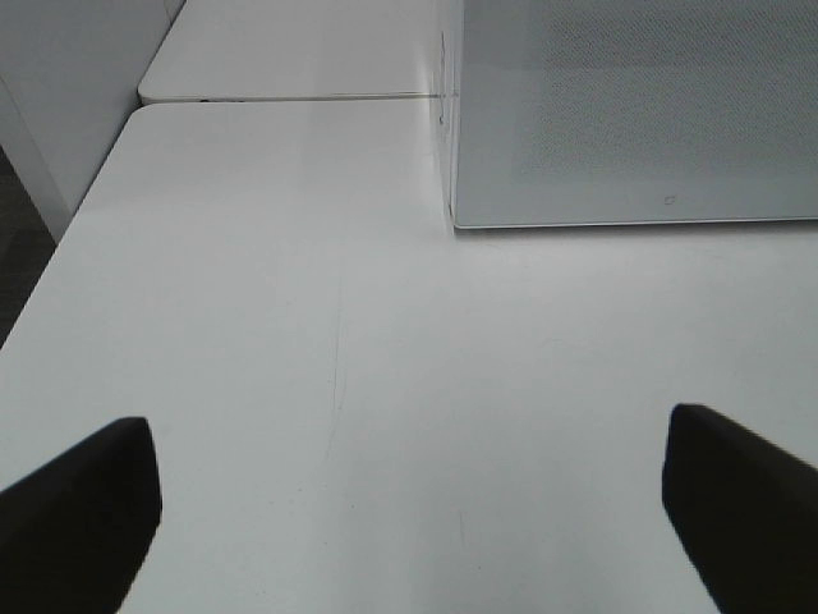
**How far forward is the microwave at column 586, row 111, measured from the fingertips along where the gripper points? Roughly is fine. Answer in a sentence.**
The along-axis distance from the fingertips to the microwave works out to 361 mm.

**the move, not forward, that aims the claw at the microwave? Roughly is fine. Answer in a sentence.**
Relative to where the gripper currently aims, the microwave lies 133 mm right and 24 mm up.

